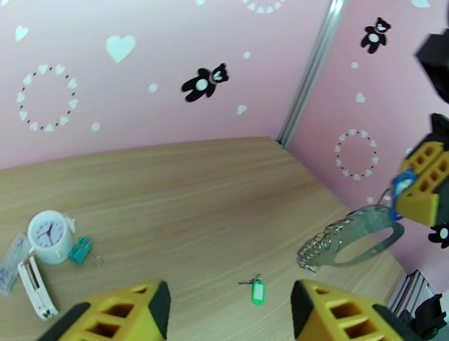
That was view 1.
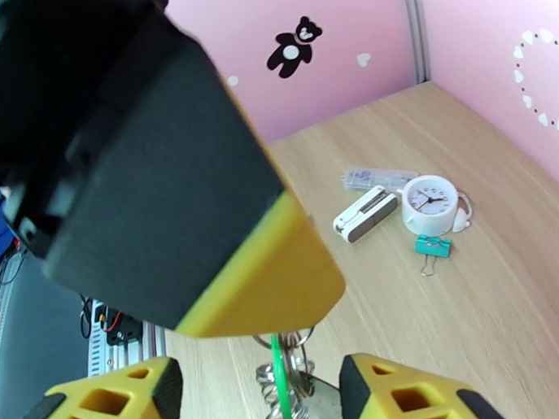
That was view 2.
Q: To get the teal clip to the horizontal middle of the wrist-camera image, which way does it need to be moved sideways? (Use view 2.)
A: left
